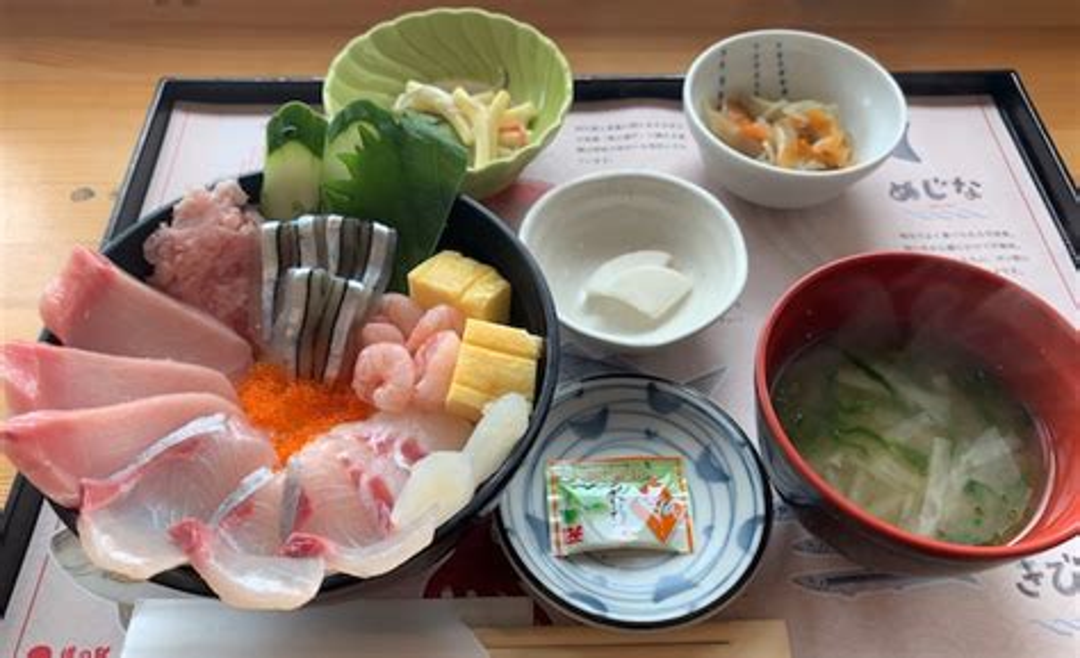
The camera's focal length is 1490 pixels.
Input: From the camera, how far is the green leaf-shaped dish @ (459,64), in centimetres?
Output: 71.7 cm
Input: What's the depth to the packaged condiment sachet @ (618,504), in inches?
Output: 21.7 in
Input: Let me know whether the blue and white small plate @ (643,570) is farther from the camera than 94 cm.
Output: no
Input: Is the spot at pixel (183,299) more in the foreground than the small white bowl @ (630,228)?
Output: yes
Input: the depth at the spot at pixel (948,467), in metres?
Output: 0.537 m
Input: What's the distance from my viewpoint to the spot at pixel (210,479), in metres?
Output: 0.504 m
